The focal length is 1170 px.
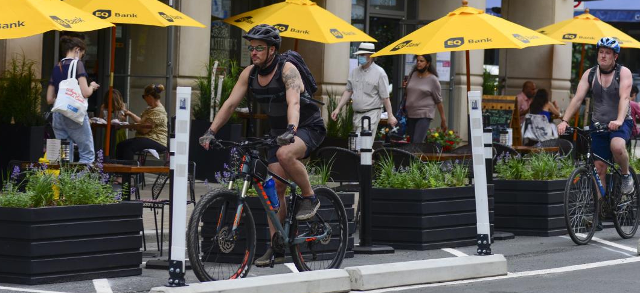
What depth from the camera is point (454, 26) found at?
41.1 feet

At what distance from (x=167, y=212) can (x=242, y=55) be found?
6.25m

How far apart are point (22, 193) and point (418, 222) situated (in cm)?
369

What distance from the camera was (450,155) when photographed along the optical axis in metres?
12.3

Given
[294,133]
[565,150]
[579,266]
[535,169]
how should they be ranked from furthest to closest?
1. [565,150]
2. [535,169]
3. [579,266]
4. [294,133]

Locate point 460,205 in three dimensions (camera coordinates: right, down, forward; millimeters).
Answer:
(1273, 534, 10634)

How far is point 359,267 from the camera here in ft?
26.5

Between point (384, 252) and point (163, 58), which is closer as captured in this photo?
point (384, 252)

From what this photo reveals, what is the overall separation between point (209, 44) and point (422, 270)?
9391mm

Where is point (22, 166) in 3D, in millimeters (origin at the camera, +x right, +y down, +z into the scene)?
(-2508, 170, 9887)

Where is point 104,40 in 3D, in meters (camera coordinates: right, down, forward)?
(-3.15, -1.56, 17.20)

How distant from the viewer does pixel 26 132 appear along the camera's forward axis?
13.2 metres

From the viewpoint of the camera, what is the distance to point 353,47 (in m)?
19.8

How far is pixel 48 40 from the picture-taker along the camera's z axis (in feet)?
53.7

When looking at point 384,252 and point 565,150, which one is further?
point 565,150

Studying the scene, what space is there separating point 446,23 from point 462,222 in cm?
282

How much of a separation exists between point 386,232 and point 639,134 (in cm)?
1083

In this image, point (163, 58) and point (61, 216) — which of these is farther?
point (163, 58)

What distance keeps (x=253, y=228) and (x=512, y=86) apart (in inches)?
608

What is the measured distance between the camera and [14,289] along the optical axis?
7712 mm

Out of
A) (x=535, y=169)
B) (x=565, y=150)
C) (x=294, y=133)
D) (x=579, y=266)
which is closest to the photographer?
(x=294, y=133)

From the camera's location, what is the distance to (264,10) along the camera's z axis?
1572cm

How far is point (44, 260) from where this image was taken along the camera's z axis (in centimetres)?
782
